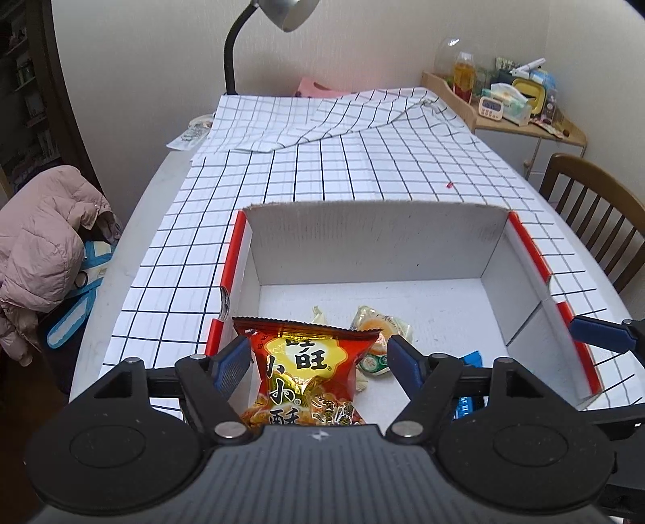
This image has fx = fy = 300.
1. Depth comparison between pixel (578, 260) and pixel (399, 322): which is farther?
Comparing pixel (578, 260) with pixel (399, 322), the object at greater depth is pixel (578, 260).
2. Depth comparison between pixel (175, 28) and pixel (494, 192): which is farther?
Comparing pixel (175, 28) with pixel (494, 192), the object at greater depth is pixel (175, 28).
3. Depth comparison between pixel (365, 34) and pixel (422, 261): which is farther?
Comparing pixel (365, 34) with pixel (422, 261), the object at greater depth is pixel (365, 34).
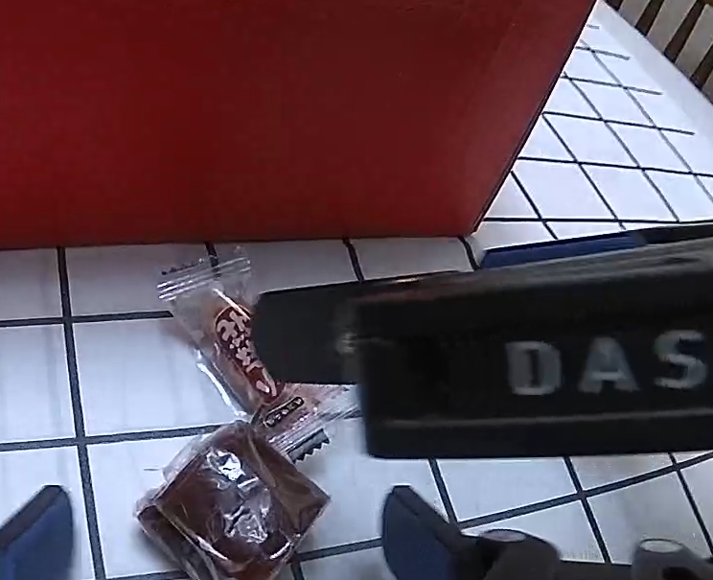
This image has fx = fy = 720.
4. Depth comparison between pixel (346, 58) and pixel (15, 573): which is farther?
Comparing pixel (346, 58) with pixel (15, 573), the object at greater depth is pixel (346, 58).
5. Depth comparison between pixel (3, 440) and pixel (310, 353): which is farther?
Comparing pixel (3, 440) with pixel (310, 353), the object at greater depth is pixel (3, 440).
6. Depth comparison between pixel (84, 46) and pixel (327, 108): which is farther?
Comparing pixel (84, 46) with pixel (327, 108), the object at greater depth is pixel (327, 108).
